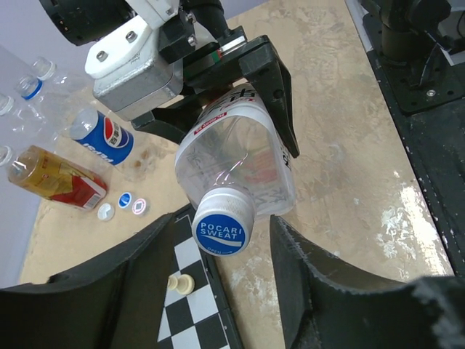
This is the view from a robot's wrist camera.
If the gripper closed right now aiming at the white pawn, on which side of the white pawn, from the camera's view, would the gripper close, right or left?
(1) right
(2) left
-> 1
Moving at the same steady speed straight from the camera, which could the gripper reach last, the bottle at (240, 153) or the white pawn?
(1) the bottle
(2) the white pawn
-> 2
